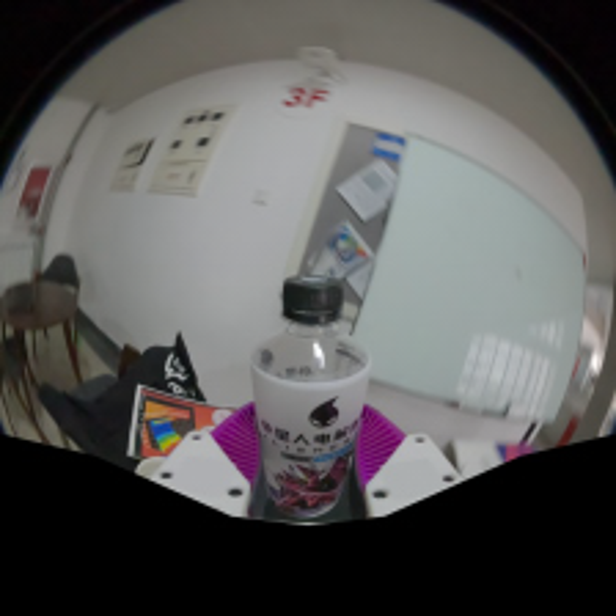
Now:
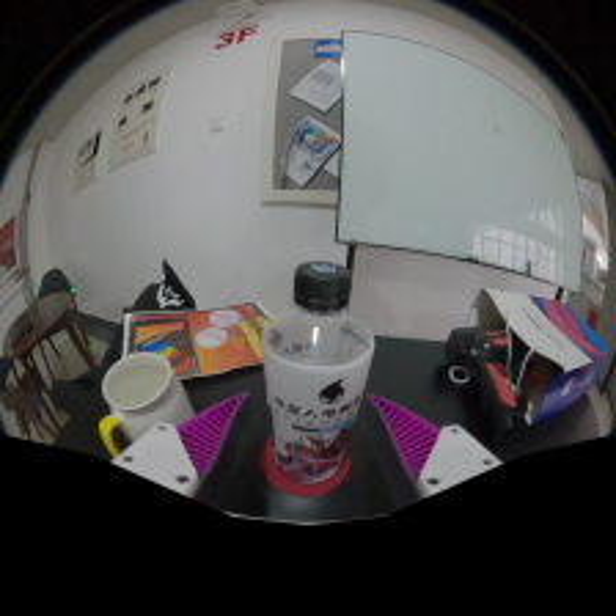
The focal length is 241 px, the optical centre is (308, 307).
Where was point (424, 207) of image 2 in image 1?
[426, 353]
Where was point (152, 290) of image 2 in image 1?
[161, 355]
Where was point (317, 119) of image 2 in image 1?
[354, 226]
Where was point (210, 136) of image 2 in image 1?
[251, 206]
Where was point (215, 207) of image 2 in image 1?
[236, 281]
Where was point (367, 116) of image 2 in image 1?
[401, 252]
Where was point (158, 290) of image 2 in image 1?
[166, 358]
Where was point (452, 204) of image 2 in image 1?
[452, 353]
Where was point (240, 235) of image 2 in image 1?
[252, 315]
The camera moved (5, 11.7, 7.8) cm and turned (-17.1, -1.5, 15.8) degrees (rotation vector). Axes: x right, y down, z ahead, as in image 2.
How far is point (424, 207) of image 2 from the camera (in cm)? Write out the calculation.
Match in image 1: (426, 353)
Lens distortion: too large to triangulate
Depth ≈ 57.6 cm
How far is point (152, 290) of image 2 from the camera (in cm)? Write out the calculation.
Match in image 1: (161, 355)
Lens distortion: too large to triangulate
Depth ≈ 58.3 cm
